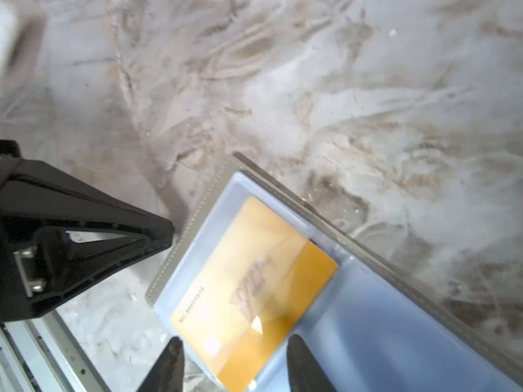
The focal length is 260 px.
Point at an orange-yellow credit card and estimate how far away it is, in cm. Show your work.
Location: (265, 273)
Edge pixels: (199, 357), (295, 230)
Apparent span = sqrt((295 - 199)^2 + (357 - 230)^2) = 159 px
Real span: about 8.1 cm
Depth = focal length * real span / apparent span = 260 * 8.1 / 159 = 13.2 cm
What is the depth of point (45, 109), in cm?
23.5
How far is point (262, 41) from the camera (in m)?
0.153
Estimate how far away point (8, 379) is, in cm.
22.1
